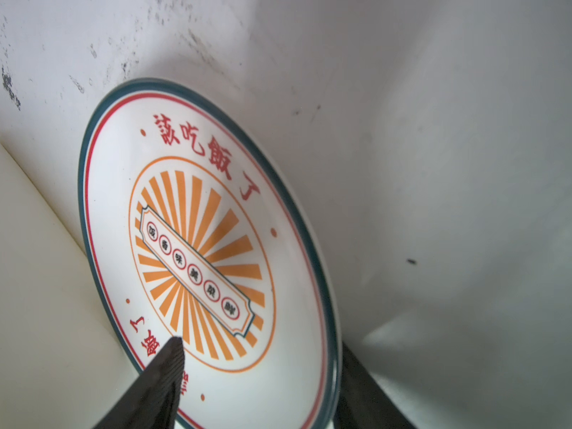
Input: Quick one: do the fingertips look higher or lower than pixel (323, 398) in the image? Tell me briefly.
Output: In the image, the fingertips appear higher than pixel (323, 398).
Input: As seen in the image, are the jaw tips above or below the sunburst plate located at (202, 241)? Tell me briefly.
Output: The jaw tips appear below the sunburst plate located at (202, 241) in the image.
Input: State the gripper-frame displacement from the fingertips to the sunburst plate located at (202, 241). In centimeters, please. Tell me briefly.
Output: 2 centimetres left, 3 centimetres up and 3 centimetres forward to reach the sunburst plate located at (202, 241).
